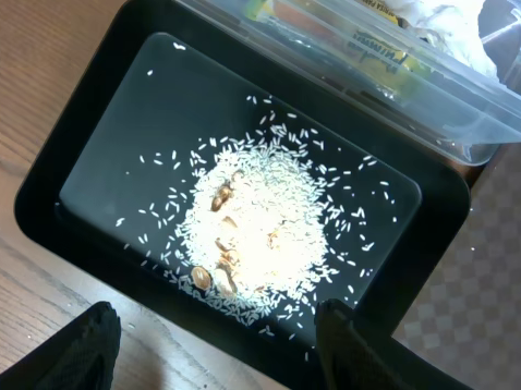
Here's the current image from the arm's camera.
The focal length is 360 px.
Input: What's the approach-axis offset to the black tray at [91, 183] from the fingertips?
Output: 180 millimetres
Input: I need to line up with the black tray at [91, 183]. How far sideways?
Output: 95 millimetres left
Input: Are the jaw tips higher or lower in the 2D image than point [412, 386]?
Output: higher
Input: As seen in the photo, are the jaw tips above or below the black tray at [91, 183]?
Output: below
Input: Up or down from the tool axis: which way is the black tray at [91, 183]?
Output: down
